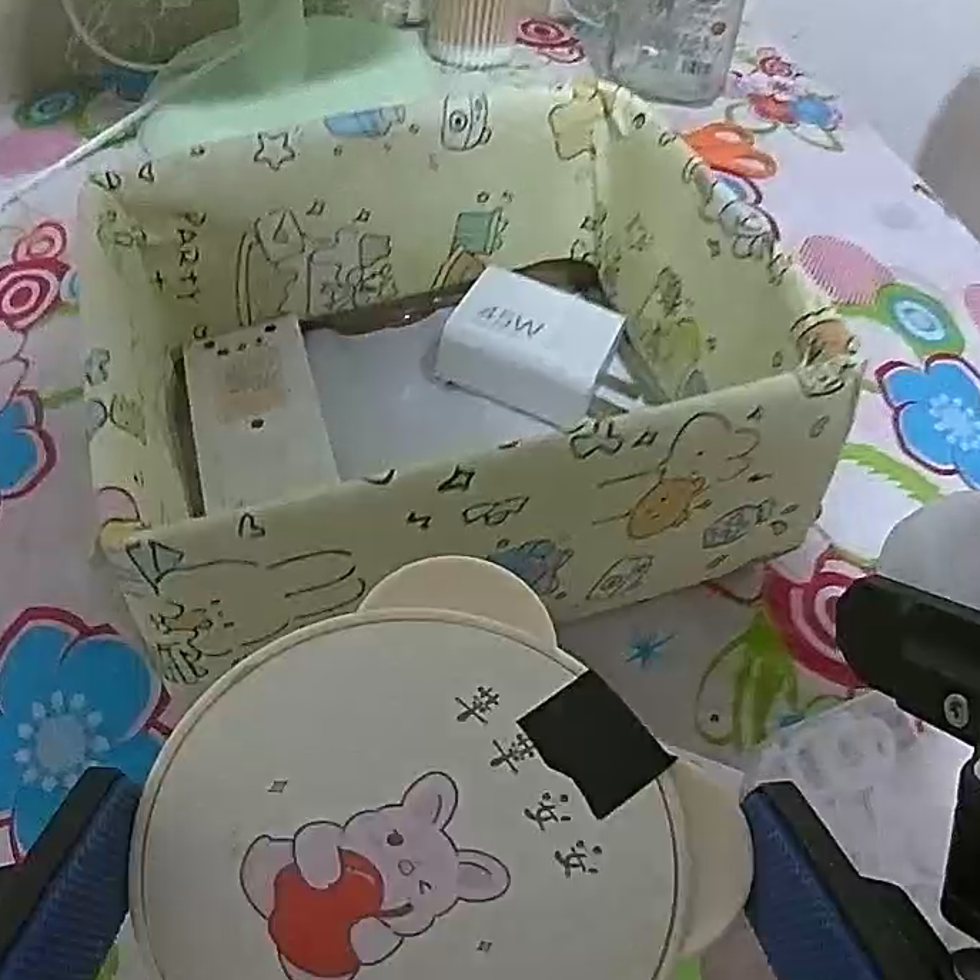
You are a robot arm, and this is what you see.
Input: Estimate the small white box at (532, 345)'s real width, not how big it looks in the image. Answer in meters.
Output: 0.056 m
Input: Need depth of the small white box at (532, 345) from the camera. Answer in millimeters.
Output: 294 mm
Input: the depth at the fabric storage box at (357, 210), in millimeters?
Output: 287 mm
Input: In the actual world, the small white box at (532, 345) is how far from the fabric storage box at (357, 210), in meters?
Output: 0.077 m
